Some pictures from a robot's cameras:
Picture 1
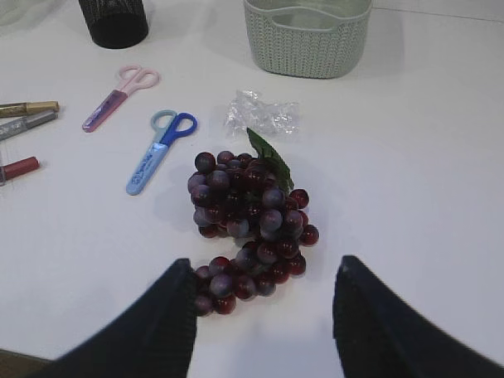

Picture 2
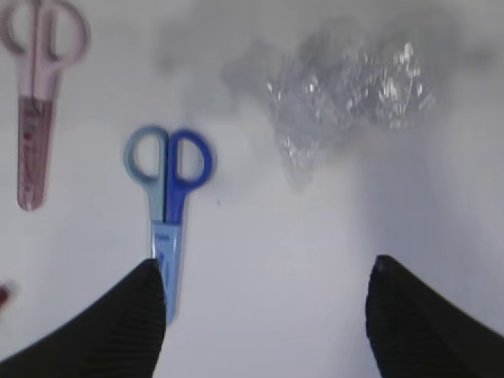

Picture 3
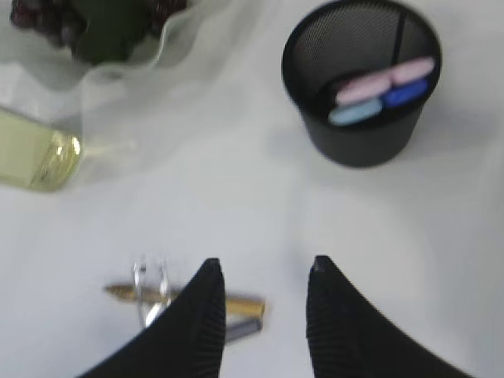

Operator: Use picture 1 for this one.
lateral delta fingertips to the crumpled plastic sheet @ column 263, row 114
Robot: Close to 0.3 inches to the right.
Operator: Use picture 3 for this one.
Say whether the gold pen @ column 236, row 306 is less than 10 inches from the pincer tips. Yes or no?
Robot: yes
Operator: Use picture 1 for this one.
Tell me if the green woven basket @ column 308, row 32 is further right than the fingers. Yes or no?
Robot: yes
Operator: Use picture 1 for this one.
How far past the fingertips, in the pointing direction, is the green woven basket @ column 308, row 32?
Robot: Estimated 15.3 inches.
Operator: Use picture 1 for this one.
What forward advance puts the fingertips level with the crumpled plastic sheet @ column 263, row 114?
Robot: 14.9 inches forward.
